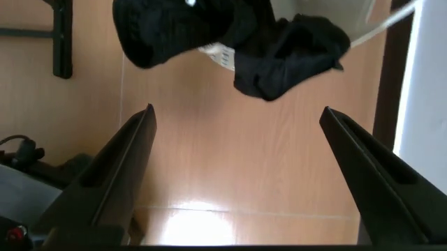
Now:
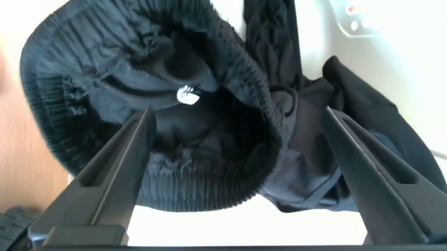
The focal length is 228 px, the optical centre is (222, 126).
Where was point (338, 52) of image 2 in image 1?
[304, 11]
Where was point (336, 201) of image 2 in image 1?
[290, 55]
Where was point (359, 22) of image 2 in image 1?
out of view
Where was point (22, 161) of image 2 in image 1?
[90, 126]
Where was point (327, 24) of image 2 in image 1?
out of view
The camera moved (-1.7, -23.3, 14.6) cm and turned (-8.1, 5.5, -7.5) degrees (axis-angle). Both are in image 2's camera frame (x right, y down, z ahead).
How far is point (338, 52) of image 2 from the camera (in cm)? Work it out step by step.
Same point in image 1: (304, 11)
Lens distortion: small
Without the rotation = (304, 11) rotated by (8.1, -5.5, 7.5) degrees = (303, -17)
Shift in y = -17 − 52 = -69 px
Pixels from centre = -17 − 126 = -143 px
Depth = (focal length × move down − pixels from centre × move ahead) / shift = (228 × (-23.3) − (-143) × 14.6) / (-69) = (-5312.4 − (-2087.8)) / (-69) = -3224.6 / (-69) = 46.7 cm
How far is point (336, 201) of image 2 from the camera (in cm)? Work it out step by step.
Same point in image 1: (290, 55)
Lens distortion: small
Without the rotation = (290, 55) rotated by (8.1, -5.5, 7.5) degrees = (281, 29)
Shift in y = 29 − 201 = -172 px
Pixels from centre = 29 − 126 = -97 px
Depth = (focal length × move down − pixels from centre × move ahead) / shift = (228 × (-23.3) − (-97) × 14.6) / (-172) = (-5312.4 − (-1416.2)) / (-172) = -3896.2 / (-172) = 22.7 cm
